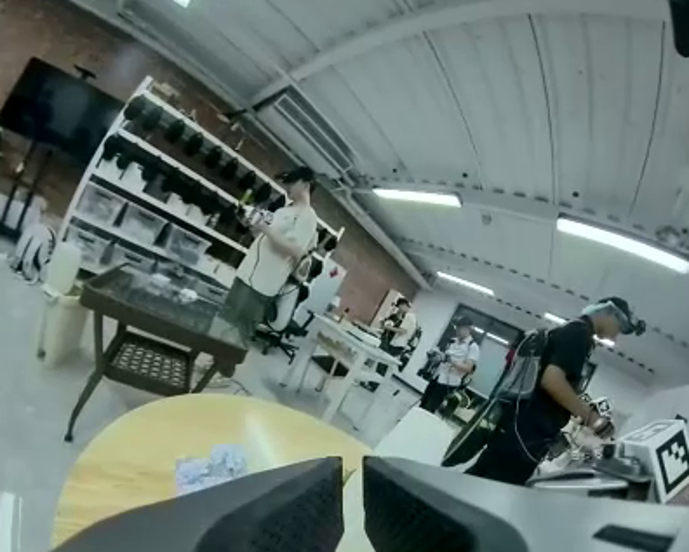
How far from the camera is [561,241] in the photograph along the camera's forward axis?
2612 millimetres

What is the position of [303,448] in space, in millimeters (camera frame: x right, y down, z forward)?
(-78, 314, 415)

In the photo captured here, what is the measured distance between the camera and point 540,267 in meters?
3.361

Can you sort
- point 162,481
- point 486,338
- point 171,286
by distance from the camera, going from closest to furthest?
point 162,481 → point 171,286 → point 486,338

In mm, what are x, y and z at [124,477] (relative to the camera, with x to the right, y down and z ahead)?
(-233, 196, 173)

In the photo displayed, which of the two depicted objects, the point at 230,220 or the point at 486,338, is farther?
the point at 486,338

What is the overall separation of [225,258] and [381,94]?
247.0cm

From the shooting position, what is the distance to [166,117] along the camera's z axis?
2.176 m

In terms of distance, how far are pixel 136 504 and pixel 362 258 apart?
198.49 inches

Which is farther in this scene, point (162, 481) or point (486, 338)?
point (486, 338)

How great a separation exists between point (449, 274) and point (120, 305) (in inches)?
193.48

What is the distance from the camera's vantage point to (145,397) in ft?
3.689

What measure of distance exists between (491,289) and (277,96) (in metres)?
4.487

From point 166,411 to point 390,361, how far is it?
2.055 m

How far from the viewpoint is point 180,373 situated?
1.069 metres

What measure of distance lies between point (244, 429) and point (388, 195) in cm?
337.5

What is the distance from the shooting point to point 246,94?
10.175 feet

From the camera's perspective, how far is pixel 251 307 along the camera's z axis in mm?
1779

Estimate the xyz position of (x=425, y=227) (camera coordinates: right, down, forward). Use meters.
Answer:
(1.397, -0.874, 4.543)

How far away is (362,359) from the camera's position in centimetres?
198.0

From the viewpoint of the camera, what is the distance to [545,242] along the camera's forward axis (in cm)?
285.6

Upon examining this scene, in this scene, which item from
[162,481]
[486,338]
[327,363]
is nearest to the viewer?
[162,481]

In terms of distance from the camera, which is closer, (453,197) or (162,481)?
(162,481)
